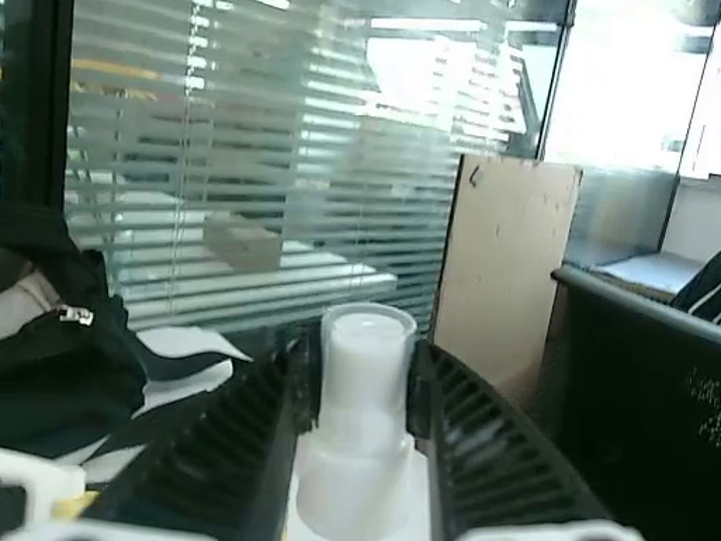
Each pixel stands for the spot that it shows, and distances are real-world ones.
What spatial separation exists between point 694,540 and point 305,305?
27.40 inches

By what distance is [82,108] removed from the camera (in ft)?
2.428

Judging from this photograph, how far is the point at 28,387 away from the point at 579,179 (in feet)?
4.785

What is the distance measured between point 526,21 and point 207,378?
1.057m

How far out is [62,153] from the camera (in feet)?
2.303

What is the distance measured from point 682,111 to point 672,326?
198.4 centimetres

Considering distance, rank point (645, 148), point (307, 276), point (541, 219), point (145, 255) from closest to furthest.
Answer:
1. point (145, 255)
2. point (307, 276)
3. point (541, 219)
4. point (645, 148)

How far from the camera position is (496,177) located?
1.345 metres

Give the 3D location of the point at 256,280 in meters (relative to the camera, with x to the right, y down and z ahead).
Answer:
(-0.165, 0.016, 1.017)

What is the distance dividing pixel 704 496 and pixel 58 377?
563 mm

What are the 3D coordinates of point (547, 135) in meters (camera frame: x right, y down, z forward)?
(0.457, -0.330, 1.529)

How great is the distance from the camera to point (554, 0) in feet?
4.618

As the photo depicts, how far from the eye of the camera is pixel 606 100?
5.623 ft

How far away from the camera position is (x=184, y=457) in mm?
96

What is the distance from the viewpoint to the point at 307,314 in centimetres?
111.7

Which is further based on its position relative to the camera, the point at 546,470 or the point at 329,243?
the point at 329,243

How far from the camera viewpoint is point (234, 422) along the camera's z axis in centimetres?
10.4

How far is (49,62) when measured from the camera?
665mm

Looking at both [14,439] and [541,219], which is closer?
[14,439]

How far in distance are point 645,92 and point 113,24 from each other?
5.421 ft

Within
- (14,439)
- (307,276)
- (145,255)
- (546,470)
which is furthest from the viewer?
(307,276)

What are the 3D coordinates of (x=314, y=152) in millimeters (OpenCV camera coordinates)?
(-75, -191, 1023)

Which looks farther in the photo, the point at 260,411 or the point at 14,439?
the point at 14,439
